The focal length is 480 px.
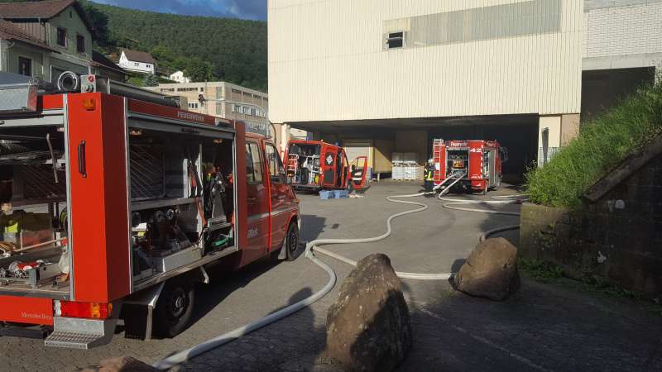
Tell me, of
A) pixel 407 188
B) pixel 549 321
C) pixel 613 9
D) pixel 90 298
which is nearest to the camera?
pixel 90 298

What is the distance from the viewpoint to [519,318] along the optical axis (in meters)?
5.34

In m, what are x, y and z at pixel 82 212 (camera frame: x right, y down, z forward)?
(-1.96, 0.21, 3.77)

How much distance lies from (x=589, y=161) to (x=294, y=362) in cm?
564

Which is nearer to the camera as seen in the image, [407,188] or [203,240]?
[203,240]

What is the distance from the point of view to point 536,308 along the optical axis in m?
5.69

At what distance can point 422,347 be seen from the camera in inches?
176

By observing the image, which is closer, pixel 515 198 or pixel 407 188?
pixel 515 198

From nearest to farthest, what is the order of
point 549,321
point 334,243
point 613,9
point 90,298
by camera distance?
point 90,298, point 549,321, point 334,243, point 613,9

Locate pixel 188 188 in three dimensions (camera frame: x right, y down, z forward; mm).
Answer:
(-1587, 23, 5309)

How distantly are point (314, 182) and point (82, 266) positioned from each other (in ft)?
56.6

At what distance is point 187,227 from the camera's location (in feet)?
18.1

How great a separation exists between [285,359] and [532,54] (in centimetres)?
2140

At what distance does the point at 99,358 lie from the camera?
4285 mm

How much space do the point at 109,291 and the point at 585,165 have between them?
677 cm

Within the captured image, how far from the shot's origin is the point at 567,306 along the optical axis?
5.79 metres

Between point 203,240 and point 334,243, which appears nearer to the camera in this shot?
point 203,240

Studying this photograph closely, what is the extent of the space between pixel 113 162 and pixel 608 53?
2233 centimetres

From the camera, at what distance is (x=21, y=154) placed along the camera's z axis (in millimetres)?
5035

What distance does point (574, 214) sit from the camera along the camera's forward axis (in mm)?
6801

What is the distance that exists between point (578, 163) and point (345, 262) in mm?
4089

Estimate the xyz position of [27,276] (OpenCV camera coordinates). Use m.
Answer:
(-2.82, 0.84, 4.43)

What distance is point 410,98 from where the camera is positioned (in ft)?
80.9
